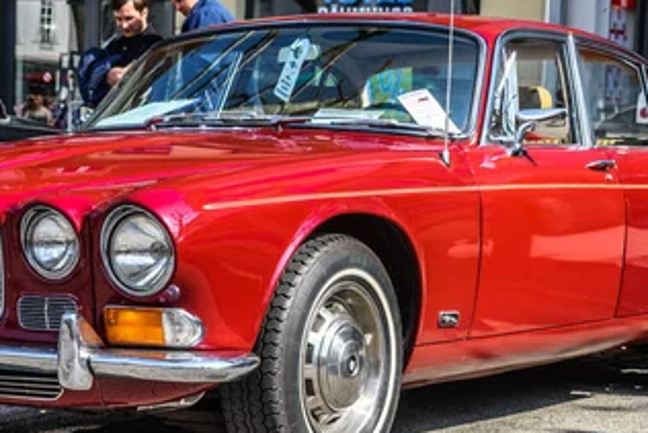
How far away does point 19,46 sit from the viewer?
20.7 metres

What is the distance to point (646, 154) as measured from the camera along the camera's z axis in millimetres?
7471

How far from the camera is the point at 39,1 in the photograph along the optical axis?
20547 millimetres

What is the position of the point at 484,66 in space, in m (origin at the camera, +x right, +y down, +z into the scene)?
(0.58, -0.54, 6.55)

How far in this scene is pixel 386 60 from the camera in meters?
6.52

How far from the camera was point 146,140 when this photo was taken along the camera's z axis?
20.3 feet

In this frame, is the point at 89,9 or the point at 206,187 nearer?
the point at 206,187

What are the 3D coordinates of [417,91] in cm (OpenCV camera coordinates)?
(33, -44, 644)

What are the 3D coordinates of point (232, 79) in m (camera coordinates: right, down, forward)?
(-0.34, -0.51, 6.68)

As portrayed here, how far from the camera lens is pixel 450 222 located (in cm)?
600

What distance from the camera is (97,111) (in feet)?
23.0

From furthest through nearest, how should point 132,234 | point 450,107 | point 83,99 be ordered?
point 83,99, point 450,107, point 132,234

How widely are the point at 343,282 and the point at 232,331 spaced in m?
0.53

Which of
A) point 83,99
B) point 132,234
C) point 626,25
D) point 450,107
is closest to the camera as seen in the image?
point 132,234

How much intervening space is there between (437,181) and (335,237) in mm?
567

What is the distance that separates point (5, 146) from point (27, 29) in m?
14.8

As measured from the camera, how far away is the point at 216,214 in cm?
511

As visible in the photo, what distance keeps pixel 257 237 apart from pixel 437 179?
38.1 inches

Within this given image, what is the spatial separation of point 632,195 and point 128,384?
9.01 ft

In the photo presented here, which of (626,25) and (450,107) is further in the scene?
(626,25)

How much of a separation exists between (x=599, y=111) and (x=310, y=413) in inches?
94.2

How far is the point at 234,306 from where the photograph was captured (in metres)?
5.15

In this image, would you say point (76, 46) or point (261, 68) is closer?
point (261, 68)
